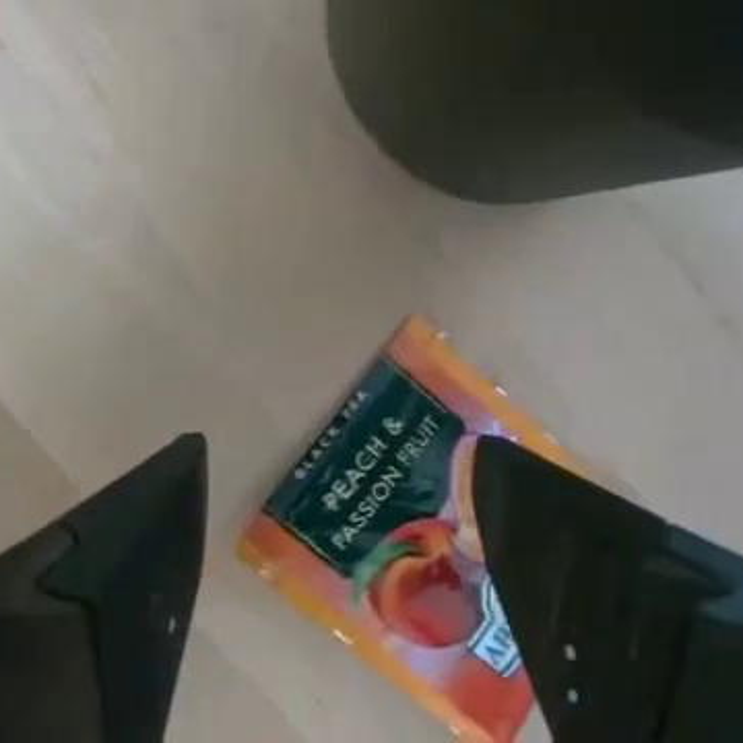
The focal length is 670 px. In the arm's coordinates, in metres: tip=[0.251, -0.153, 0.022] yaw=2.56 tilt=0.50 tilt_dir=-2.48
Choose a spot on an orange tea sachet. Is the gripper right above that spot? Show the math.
Orange tea sachet: at (393, 539)
Going straight down, the gripper lands at: (299, 471)
Offset right in the image ≈ 0.020 m
Offset up in the image ≈ -0.014 m
Image right, in the arm's axes = (cos(yaw), sin(yaw)) = (cos(2.56), sin(2.56)) = (-0.836, 0.549)
Image up, in the arm's axes = (-sin(yaw), cos(yaw)) = (-0.549, -0.836)
Move = offset right · image right + offset up · image up = 0.020 · (-0.836, 0.549) + (-0.014) · (-0.549, -0.836) = (-0.009, 0.023) m
Target = tip + move = (0.251, -0.153) + (-0.009, 0.023) = (0.242, -0.130) m
Length of the move = √((-0.009)² + 0.023²) = 0.025 m
Lined up (within 0.02 m)? 0.025 ≥ 0.02, so no
